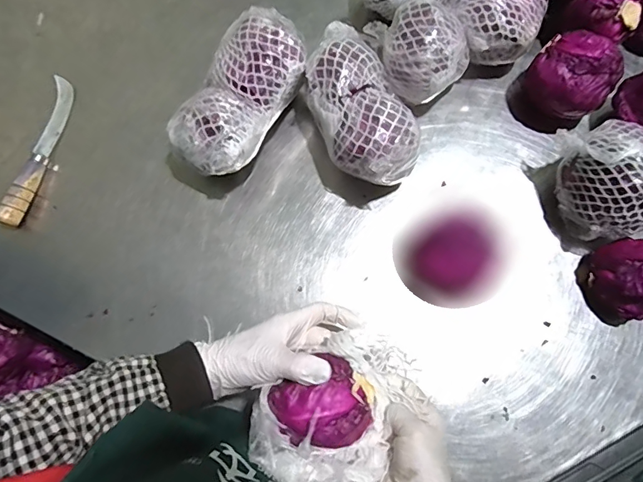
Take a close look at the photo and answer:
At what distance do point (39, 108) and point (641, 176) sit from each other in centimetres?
73.4

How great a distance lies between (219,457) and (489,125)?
1.653ft

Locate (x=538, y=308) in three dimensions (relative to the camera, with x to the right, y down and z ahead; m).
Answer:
(0.271, 0.084, 0.527)

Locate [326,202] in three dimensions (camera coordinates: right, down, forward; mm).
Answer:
(8, -50, 571)

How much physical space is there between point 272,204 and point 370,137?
0.17m

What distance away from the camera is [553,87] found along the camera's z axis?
55.5cm

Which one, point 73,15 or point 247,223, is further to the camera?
point 73,15

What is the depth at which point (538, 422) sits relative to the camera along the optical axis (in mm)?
495

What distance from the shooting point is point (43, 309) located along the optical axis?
554 mm

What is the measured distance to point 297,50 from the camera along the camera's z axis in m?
0.53

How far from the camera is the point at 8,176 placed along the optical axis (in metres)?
0.61

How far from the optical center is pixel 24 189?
0.58m

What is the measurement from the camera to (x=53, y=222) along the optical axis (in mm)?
593

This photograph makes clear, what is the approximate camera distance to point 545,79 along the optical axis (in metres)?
0.56

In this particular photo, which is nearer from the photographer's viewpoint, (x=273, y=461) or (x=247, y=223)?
(x=273, y=461)

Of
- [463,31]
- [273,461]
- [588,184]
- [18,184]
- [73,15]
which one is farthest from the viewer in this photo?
[73,15]

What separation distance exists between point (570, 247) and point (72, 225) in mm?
632

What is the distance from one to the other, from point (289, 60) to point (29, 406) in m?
0.42

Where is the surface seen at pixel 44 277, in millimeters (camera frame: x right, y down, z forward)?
(-334, 45, 566)

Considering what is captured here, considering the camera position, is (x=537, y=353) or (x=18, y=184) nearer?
(x=537, y=353)

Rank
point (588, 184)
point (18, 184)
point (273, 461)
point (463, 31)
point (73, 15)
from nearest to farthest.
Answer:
point (273, 461) → point (588, 184) → point (463, 31) → point (18, 184) → point (73, 15)

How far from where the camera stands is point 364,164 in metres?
0.49

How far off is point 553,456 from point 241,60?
57.8cm
